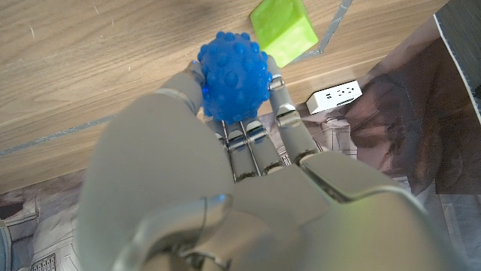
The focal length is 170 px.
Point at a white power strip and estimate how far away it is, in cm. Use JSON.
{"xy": [336, 97], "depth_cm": 51.1}
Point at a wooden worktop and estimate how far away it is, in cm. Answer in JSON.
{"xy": [89, 68], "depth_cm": 21.8}
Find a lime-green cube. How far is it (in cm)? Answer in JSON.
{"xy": [283, 28], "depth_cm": 17.8}
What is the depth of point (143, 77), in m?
0.26
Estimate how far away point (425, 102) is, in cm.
52.3
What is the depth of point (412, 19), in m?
0.31
